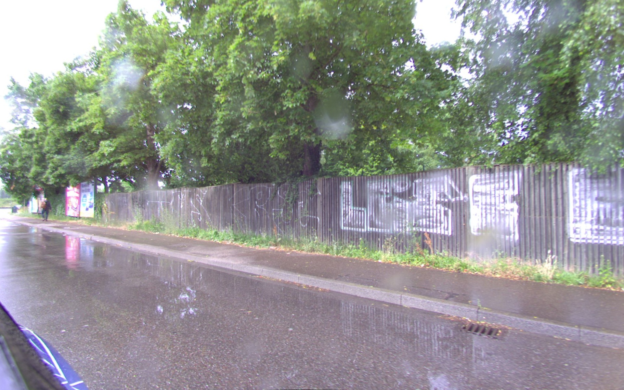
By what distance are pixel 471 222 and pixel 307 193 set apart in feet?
14.6

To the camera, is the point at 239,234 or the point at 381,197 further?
the point at 239,234

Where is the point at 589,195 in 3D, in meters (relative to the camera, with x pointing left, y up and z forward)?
(-4.73, -0.03, 5.44)

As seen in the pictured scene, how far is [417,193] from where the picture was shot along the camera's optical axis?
736cm

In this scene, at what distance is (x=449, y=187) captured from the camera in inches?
272

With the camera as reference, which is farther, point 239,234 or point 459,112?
point 239,234

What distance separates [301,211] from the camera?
31.7 ft

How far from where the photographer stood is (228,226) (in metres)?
12.1

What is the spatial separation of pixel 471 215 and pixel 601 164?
2.20 metres

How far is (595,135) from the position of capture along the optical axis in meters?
5.13

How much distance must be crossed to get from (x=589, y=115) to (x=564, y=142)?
559 millimetres

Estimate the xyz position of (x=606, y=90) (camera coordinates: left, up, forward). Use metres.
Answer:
(-4.33, 1.45, 4.68)

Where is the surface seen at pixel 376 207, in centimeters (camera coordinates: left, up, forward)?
(-172, -32, 804)

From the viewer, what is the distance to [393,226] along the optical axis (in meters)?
7.72

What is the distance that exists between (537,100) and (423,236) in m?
3.30

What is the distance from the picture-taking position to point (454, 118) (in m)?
7.04

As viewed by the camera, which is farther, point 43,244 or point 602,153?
point 43,244

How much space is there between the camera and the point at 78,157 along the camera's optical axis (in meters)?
18.1

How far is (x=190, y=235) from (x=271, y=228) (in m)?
3.76

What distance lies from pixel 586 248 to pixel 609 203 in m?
0.80

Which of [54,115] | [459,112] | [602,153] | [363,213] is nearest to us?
[602,153]

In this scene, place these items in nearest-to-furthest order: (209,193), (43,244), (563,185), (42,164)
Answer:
(563,185)
(209,193)
(42,164)
(43,244)

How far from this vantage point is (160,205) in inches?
618
